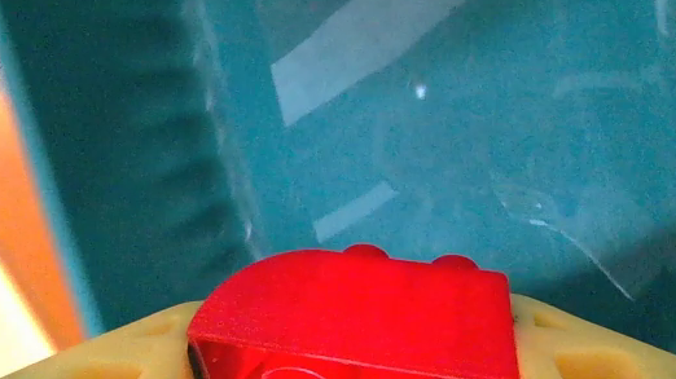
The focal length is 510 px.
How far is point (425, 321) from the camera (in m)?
0.070
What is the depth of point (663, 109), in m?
0.131
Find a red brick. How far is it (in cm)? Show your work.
Pixel: (358, 322)
Endpoints: (191, 346), (514, 346)
Size in the image = 514 - 191 = 323 px
Actual size ≈ 4.5 cm
Distance = focal length * actual size / size in the image = 510 * 4.5 / 323 = 7.1 cm
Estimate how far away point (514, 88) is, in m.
0.144
